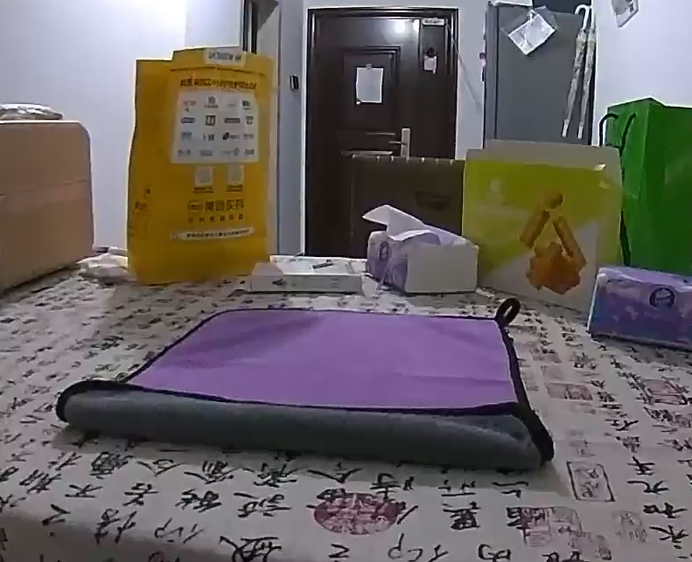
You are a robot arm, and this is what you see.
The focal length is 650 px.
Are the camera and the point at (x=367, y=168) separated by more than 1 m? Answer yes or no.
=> yes
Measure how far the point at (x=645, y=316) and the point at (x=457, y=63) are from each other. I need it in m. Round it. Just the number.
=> 4.72
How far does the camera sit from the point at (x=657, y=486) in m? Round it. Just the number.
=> 0.32
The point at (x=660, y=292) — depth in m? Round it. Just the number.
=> 0.59
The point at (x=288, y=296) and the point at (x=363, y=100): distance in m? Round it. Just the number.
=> 4.64
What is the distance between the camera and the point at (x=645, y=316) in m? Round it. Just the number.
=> 0.59
